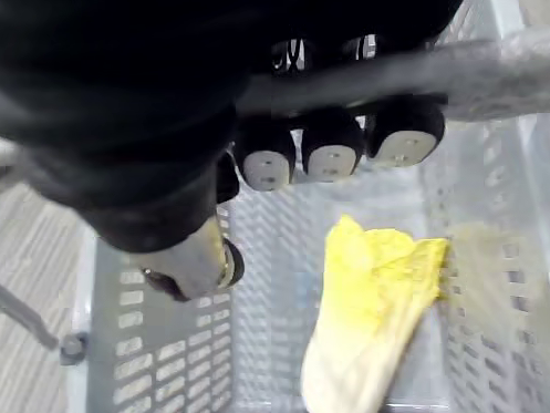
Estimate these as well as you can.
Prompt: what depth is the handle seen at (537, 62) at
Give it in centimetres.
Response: 7.4 centimetres

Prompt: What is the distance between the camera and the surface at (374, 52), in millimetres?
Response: 83 millimetres

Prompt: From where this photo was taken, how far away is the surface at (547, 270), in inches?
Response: 5.9 inches

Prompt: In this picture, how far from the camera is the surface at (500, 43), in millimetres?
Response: 76 millimetres

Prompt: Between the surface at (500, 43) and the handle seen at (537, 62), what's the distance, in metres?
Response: 0.009 metres

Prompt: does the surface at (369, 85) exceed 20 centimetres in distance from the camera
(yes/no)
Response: no

